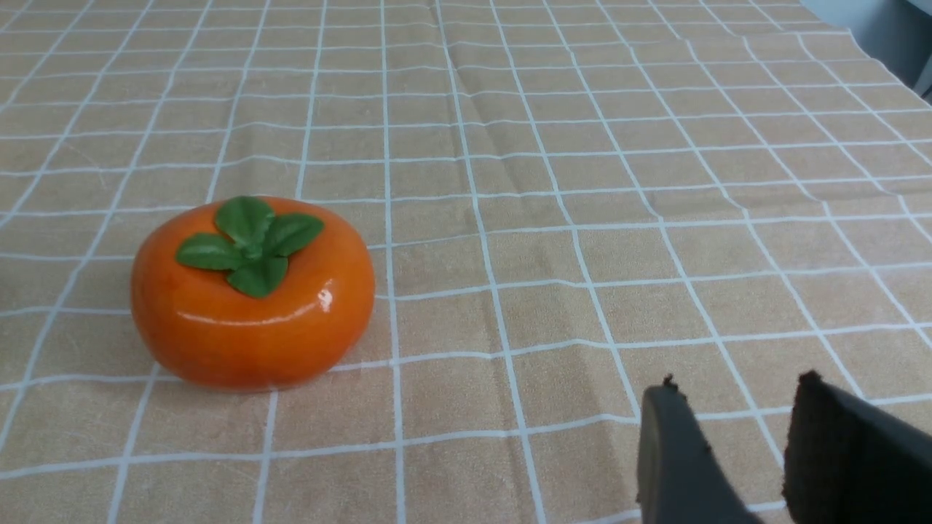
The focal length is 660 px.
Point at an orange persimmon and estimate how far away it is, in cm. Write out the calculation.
Pixel: (253, 281)
Edge pixels: (131, 294), (374, 294)
Span in pixels = 374 - 131 = 243 px
Physical span ≈ 8.5 cm
Depth = focal length * physical span / span in pixels = 660 * 8.5 / 243 = 23.1 cm
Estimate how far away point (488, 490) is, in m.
0.233
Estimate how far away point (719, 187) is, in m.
0.377
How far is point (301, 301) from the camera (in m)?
0.230
